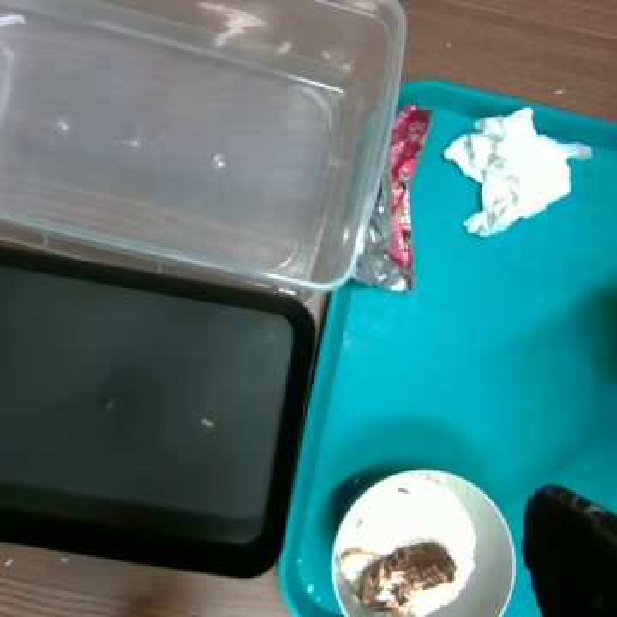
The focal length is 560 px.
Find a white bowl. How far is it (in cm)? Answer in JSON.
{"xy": [376, 516], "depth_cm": 39.0}
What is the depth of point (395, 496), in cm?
39.3
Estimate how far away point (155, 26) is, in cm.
41.5
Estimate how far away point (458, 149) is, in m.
0.42
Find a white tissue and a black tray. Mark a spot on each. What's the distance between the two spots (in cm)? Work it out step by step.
White tissue: at (513, 160), depth ≈ 40.2 cm
Black tray: at (98, 384), depth ≈ 39.6 cm
Difference in the image plane ≈ 34.0 cm
Depth difference = 40.2 − 39.6 = 0.6 cm
Distance = √(difference in the image plane² + depth difference²) = √(34.0² + 0.6²) = 34.0 cm
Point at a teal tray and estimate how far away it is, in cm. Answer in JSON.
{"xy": [484, 367], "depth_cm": 41.7}
